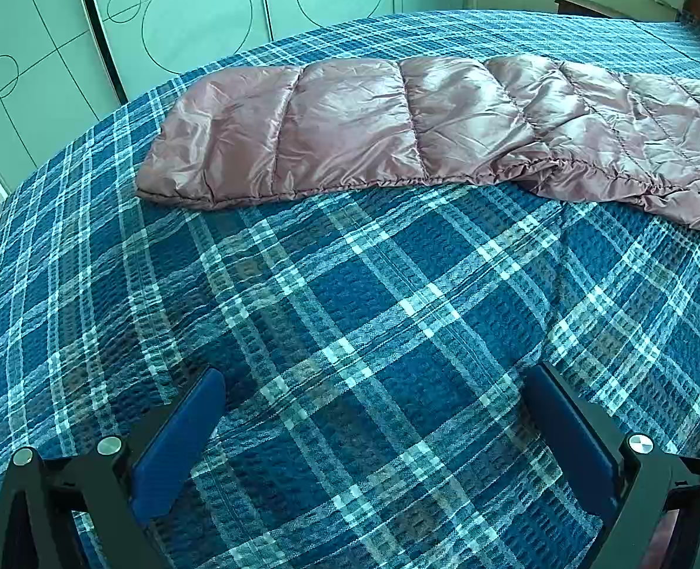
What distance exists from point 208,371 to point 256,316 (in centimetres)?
3.1

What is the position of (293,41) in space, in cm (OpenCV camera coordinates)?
(-5.7, -22.5, 28.0)

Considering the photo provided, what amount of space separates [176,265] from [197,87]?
0.355 ft

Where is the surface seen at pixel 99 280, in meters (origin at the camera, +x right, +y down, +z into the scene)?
(-0.123, 0.000, 0.146)

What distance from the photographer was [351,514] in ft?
0.30

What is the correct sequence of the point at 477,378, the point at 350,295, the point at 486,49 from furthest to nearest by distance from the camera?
the point at 486,49 → the point at 350,295 → the point at 477,378

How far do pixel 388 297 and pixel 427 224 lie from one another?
0.04 metres

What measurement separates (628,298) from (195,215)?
0.20 meters

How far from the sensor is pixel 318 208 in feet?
0.52

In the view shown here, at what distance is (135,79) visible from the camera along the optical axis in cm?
124.4

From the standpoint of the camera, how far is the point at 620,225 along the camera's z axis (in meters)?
0.14

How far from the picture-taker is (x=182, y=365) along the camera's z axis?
0.396 feet

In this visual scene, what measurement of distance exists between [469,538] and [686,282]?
14.9cm

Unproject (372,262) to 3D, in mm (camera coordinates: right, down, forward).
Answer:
(9, -9, 140)

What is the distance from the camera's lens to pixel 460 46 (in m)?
0.27

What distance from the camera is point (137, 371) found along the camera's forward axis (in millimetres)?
119

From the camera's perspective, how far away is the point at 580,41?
324 millimetres

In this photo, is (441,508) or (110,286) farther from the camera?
(110,286)

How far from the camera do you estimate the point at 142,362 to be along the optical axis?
0.399 ft

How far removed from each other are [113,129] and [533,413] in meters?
0.34

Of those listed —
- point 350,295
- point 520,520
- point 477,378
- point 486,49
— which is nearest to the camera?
point 520,520

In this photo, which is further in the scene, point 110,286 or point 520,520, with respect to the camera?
point 110,286

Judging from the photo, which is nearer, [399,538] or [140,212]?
[399,538]
